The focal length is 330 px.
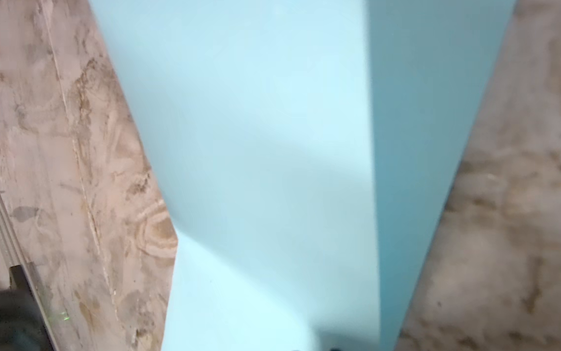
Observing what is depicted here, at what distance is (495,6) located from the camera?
0.188 feet

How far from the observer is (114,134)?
0.193 meters

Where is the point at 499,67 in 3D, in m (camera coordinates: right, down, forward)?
(0.042, -0.019, 0.059)

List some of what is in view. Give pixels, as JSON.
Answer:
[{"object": "paper", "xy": [259, 92]}]

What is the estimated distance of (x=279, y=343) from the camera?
11.0 cm

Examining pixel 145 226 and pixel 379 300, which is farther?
pixel 145 226

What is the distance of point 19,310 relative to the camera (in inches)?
3.72

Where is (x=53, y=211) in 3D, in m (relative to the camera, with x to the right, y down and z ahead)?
(-0.191, 0.029, 0.305)

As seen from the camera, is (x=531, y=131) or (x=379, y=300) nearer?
(x=531, y=131)

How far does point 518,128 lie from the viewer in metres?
0.057

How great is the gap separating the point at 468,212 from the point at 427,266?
0.61 inches

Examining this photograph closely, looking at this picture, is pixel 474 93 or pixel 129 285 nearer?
pixel 474 93

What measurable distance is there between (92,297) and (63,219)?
0.071 meters

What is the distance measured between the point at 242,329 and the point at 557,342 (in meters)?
0.097

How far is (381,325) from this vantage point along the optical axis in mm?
81

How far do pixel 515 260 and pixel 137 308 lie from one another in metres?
0.192

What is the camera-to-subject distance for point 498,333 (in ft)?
0.206

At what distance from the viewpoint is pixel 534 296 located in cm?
5.8
